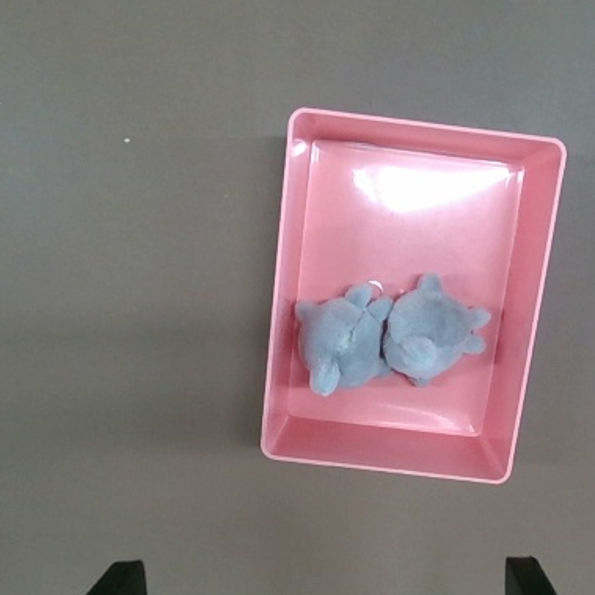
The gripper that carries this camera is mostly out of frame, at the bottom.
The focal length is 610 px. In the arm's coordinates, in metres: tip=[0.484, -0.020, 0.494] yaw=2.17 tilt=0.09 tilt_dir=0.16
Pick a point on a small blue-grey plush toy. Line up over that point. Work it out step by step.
Small blue-grey plush toy: pixel (430, 328)
Where the gripper would land: (367, 320)
Offset right in the image ≈ 0.062 m
Offset up in the image ≈ -0.006 m
Image right, in the arm's axes = (cos(yaw), sin(yaw)) = (cos(2.17), sin(2.17)) = (-0.564, 0.826)
Image up, in the arm's axes = (-sin(yaw), cos(yaw)) = (-0.826, -0.564)
Move = offset right · image right + offset up · image up = 0.062 · (-0.564, 0.826) + (-0.006) · (-0.826, -0.564) = (-0.030, 0.055) m
Goal = tip + move = (0.484, -0.020) + (-0.030, 0.055) = (0.454, 0.035) m
Distance to move = √((-0.030)² + 0.055²) = 0.063 m
Already lined up (within 0.02 m)? 0.063 ≥ 0.02, so no
